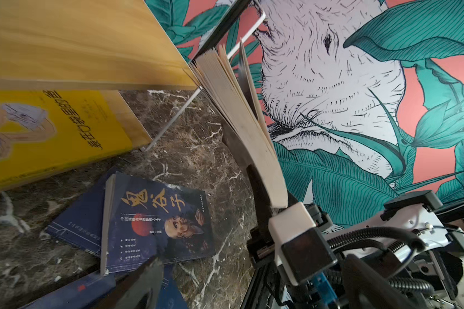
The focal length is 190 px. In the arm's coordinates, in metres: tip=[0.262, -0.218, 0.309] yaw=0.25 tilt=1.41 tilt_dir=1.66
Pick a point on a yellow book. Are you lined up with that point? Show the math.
Yellow book: at (57, 130)
Where the gripper would land if lowered straight down: (160, 308)
Error right in the picture ≈ -0.170 m
Error up in the picture ≈ 0.200 m
Picture right, in the arm's axes = (cos(yaw), sin(yaw)) = (cos(0.25), sin(0.25)) = (0.969, 0.247)
Picture up, in the arm's axes = (-sin(yaw), cos(yaw)) = (-0.247, 0.969)
Move = error right × picture right + error up × picture up = -0.170 × (0.969, 0.247) + 0.200 × (-0.247, 0.969) = (-0.214, 0.152) m
Goal = tip + move = (0.262, -0.218) + (-0.214, 0.152) = (0.048, -0.066) m
Length of the move = √((-0.214)² + 0.152²) = 0.262 m
Lined up (within 0.02 m)? 0.262 ≥ 0.02, so no
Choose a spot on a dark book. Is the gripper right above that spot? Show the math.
Dark book: at (156, 217)
Where the gripper would land if lowered straight down: (160, 308)
Error right in the picture ≈ 0.018 m (measured parallel to the ground, though from here the point appears left of the landing spot)
Error up in the picture ≈ 0.165 m
Picture right, in the arm's axes = (cos(yaw), sin(yaw)) = (cos(0.25), sin(0.25)) = (0.969, 0.247)
Picture up, in the arm's axes = (-sin(yaw), cos(yaw)) = (-0.247, 0.969)
Move = error right × picture right + error up × picture up = 0.018 × (0.969, 0.247) + 0.165 × (-0.247, 0.969) = (-0.023, 0.164) m
Goal = tip + move = (0.262, -0.218) + (-0.023, 0.164) = (0.239, -0.054) m
Length of the move = √((-0.023)² + 0.164²) = 0.166 m
Lined up (within 0.02 m)? 0.166 ≥ 0.02, so no
